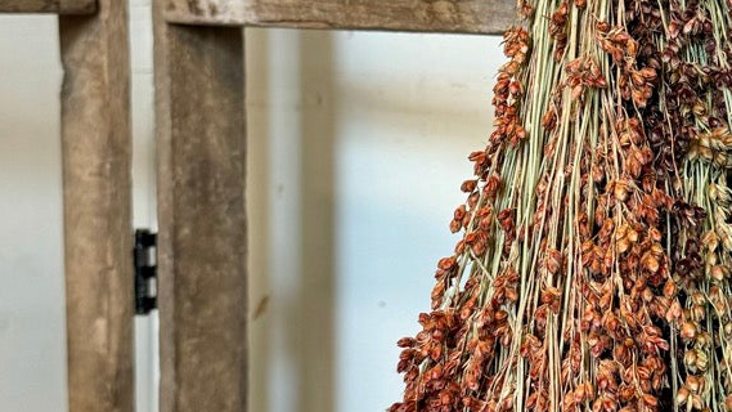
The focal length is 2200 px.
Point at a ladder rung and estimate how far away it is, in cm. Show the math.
Position in the image: (341, 10)
Edges: (164, 4), (516, 14)
Size in the image = √((516 - 164)² + (14 - 4)²) = 352 px
Real size ≈ 14.2 cm
Distance = focal length · real size / size in the image = 2200 · 14.2 / 352 = 88.8 cm
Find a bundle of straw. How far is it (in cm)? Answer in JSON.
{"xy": [677, 339], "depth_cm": 70.9}
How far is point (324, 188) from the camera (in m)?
1.14
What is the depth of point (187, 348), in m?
1.01
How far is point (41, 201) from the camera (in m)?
1.13
